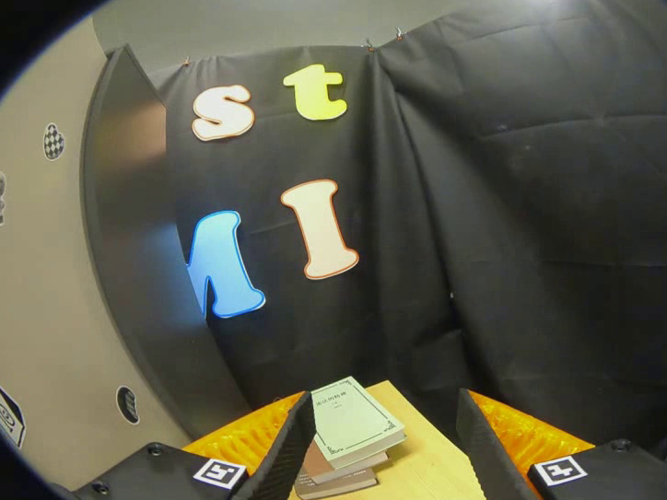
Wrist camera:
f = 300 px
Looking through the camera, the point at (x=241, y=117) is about 765mm away.
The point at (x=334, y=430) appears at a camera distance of 470mm.
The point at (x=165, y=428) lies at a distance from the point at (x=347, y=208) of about 762mm.
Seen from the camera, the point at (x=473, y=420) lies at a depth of 100mm.
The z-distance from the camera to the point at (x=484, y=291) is 662mm.
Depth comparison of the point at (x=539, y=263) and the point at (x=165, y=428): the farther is the point at (x=539, y=263).
